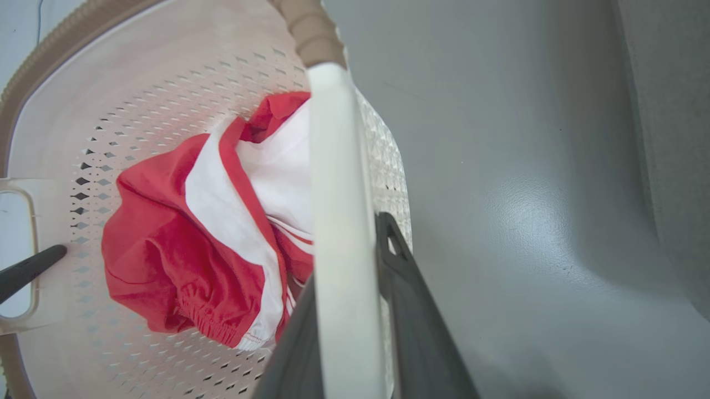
Let me know the depth of the surface at (x=224, y=370). (Unit: centimeters) 20.7 cm
What's the z-distance of the surface at (x=268, y=307) from the camera in centimeters? 17.9 cm
Which is farther out, the surface at (x=158, y=252) or the surface at (x=535, y=129)? The surface at (x=535, y=129)
In terms of distance from the camera, does the surface at (x=136, y=372) exceed the surface at (x=121, y=116)? (Y/N) Y
Please verify whether the lens is less than 40 cm from the surface at (x=220, y=325). (Y/N) Y
